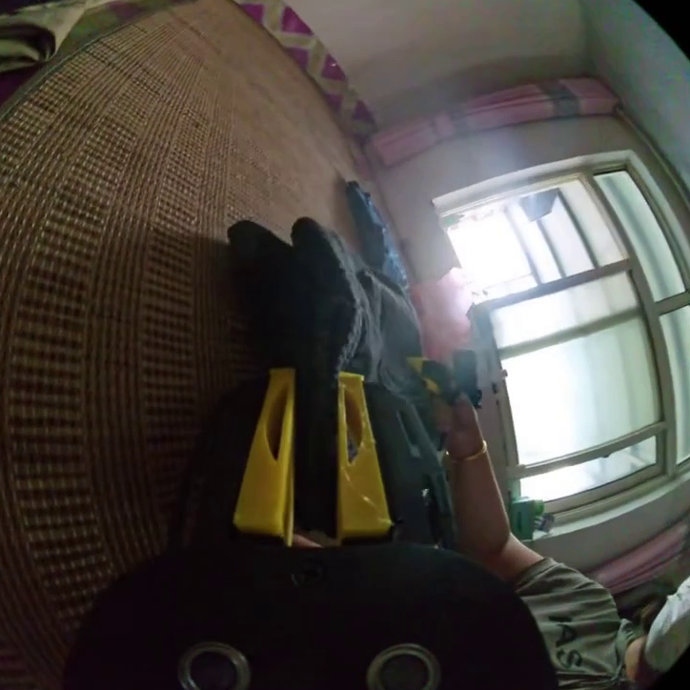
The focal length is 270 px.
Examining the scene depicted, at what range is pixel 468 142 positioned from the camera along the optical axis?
182.5cm

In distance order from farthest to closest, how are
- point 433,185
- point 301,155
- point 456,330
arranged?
point 433,185
point 456,330
point 301,155

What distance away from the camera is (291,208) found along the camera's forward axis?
47.1cm

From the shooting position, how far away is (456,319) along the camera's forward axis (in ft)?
4.81

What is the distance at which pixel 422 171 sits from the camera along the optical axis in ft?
6.55

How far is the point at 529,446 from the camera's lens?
1.61 m

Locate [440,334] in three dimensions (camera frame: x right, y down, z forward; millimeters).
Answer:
(544, -66, 1485)

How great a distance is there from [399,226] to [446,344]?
1.11 m

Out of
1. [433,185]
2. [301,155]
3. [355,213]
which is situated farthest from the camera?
[433,185]

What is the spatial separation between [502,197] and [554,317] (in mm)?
1043

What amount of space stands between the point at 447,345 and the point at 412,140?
1.78 metres

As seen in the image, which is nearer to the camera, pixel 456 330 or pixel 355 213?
pixel 355 213

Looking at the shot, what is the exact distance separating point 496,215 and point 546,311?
96.0 centimetres

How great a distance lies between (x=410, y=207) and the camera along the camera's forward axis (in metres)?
2.03

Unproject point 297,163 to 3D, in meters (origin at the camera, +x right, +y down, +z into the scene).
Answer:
(-0.110, -0.464, 0.595)

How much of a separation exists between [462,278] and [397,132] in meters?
1.50

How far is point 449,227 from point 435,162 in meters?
0.59

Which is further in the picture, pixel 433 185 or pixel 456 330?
pixel 433 185

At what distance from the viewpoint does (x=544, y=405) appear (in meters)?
1.61

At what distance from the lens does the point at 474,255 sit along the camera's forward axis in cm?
211.4

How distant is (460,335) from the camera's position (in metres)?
1.51

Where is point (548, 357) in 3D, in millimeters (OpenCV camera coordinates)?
(1483, 66, 1652)
